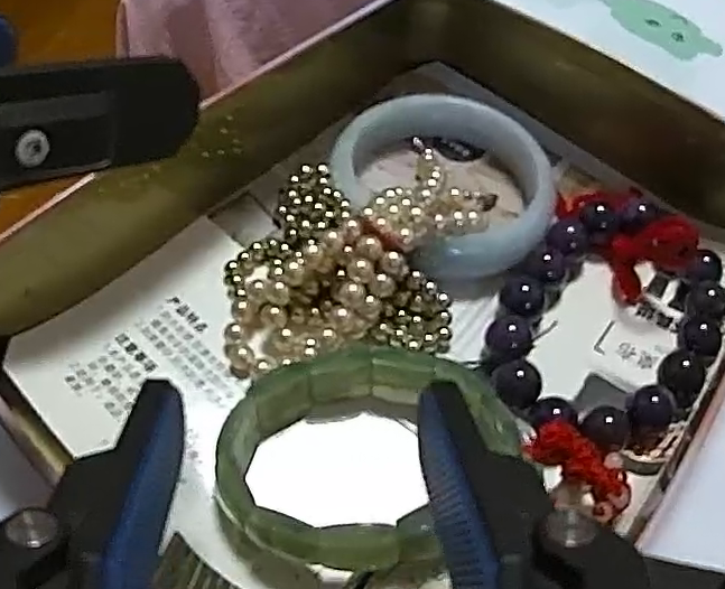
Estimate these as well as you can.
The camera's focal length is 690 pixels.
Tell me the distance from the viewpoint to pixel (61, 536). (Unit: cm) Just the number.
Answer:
7.4
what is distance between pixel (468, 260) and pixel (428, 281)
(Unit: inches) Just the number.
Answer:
0.6
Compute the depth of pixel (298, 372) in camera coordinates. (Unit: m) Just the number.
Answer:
0.169
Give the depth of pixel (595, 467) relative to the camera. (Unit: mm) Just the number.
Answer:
150
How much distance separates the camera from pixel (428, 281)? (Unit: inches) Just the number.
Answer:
7.3
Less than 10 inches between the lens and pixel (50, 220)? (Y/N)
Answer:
Y
